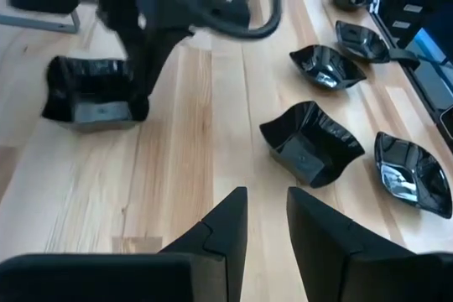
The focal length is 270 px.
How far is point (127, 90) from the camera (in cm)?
27.3
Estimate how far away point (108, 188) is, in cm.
24.2
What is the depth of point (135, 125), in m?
0.282
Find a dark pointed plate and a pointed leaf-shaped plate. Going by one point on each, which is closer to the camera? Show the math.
Dark pointed plate: at (314, 147), depth ≈ 30.8 cm
Pointed leaf-shaped plate: at (327, 68), depth ≈ 36.7 cm
Comparison: 30.8 < 36.7
Closer: dark pointed plate
